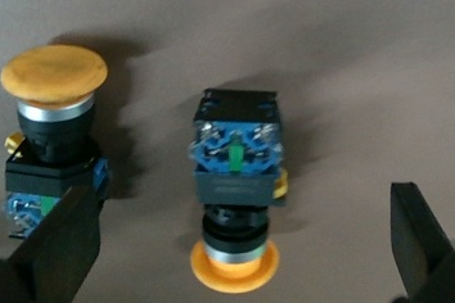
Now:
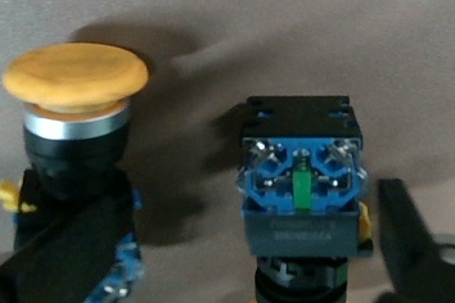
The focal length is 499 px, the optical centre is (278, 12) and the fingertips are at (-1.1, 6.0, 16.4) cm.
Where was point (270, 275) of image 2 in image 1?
[212, 217]
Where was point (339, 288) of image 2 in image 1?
[261, 227]
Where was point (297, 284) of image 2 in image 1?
[231, 224]
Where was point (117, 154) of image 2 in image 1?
[87, 127]
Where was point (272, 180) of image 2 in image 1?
[215, 151]
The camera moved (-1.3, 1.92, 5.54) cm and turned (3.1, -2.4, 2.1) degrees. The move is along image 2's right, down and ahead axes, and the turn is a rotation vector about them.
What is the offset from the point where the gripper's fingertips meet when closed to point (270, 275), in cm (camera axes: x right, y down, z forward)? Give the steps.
In image 1: (212, 217)
Lens distortion: small
Corrected for the turn = (212, 217) rotated by (-3.1, 2.4, -2.1) degrees = (240, 250)
Parallax in x = 240 − 270 = -30 px
Pixels from centre = 240 − 278 = -38 px
Depth = (focal length × move right − pixels from centre × move ahead) ÷ parallax = (499 × (-1.3) − (-38) × 5.54) ÷ (-30) = (-648.7 − (-210.52)) ÷ (-30) = -438.18 ÷ (-30) = 14.6 cm
Right of the camera = (x − centre x) × depth ÷ focal length = (270 − 278) × 14.6 ÷ 499 = -0.2 cm
Down from the camera = (y − centre y) × depth ÷ focal length = (275 − 12) × 14.6 ÷ 499 = 7.7 cm
Offset = (right, down, depth) − fingertips = (-0.2, 7.7, 14.6) − (-1.1, 6.0, 16.4) = (0.9, 1.7, -1.8) cm
Would closing now pinch that exact spot? maybe
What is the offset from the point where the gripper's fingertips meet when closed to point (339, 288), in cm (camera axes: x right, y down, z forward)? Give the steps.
In image 1: (261, 227)
Lens distortion: small
Corrected for the turn = (261, 227) rotated by (-3.1, 2.4, -2.1) degrees = (290, 260)
Parallax in x = 290 − 339 = -49 px
Pixels from centre = 290 − 278 = 12 px
Depth = (focal length × move right − pixels from centre × move ahead) ÷ parallax = (499 × (-1.3) − 12 × 5.54) ÷ (-49) = (-648.7 − 66.48) ÷ (-49) = -715.18 ÷ (-49) = 14.6 cm
Right of the camera = (x − centre x) × depth ÷ focal length = (339 − 278) × 14.6 ÷ 499 = 1.8 cm
Down from the camera = (y − centre y) × depth ÷ focal length = (288 − 12) × 14.6 ÷ 499 = 8.1 cm
Offset = (right, down, depth) − fingertips = (1.8, 8.1, 14.6) − (-1.1, 6.0, 16.4) = (2.9, 2.1, -1.8) cm
Would closing now pinch that exact spot? no
